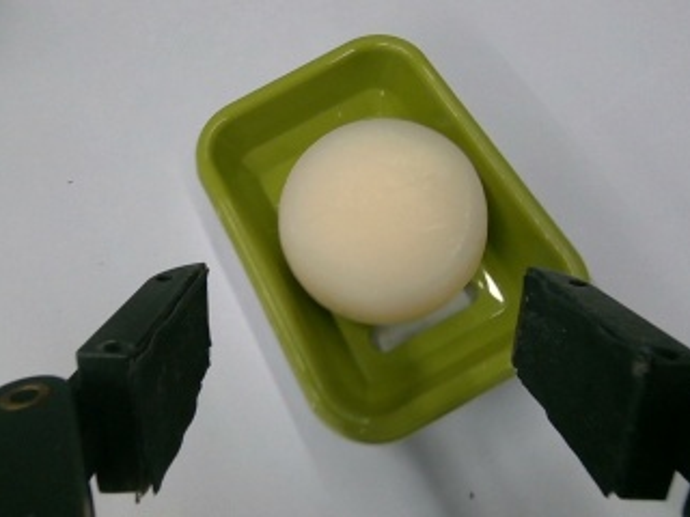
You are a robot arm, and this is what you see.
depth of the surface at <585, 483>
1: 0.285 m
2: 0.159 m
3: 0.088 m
2

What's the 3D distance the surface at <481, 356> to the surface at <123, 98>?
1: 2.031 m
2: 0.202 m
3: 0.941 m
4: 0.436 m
2

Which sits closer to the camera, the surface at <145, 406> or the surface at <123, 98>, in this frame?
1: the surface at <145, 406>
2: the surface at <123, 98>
1

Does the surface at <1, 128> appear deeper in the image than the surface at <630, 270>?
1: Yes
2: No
1

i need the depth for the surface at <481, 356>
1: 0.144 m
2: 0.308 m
1

